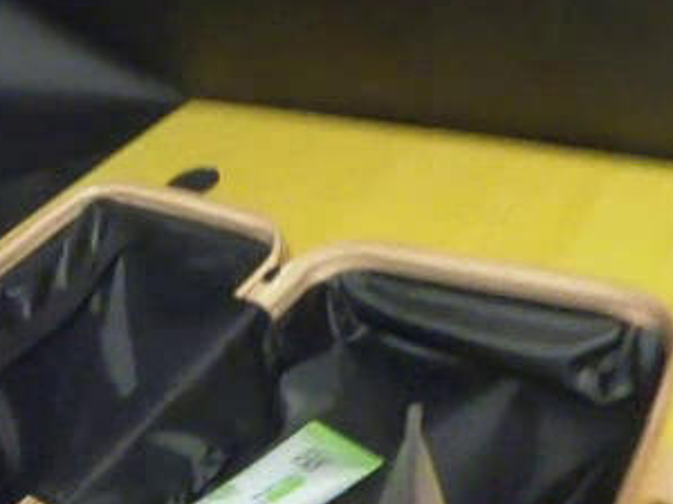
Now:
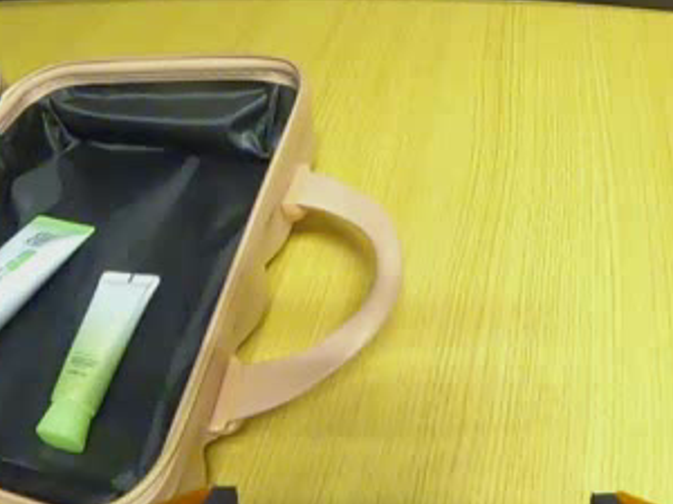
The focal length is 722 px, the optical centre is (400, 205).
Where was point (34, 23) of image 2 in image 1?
[319, 144]
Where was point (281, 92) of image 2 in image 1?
[640, 335]
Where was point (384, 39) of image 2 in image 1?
out of view
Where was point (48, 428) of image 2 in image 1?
out of view
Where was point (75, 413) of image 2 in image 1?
out of view
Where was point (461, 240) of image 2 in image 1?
out of view
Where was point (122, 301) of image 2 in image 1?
out of view
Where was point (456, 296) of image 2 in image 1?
out of view
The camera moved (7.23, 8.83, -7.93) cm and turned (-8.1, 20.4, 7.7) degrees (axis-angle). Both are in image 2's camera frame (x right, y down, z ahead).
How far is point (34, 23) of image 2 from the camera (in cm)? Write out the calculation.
In image 1: (319, 144)
Lens distortion: too large to triangulate
Depth by eye ≈ 62.6 cm
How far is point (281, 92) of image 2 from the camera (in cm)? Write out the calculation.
In image 1: (640, 335)
Lens distortion: too large to triangulate
Depth by eye ≈ 43.6 cm
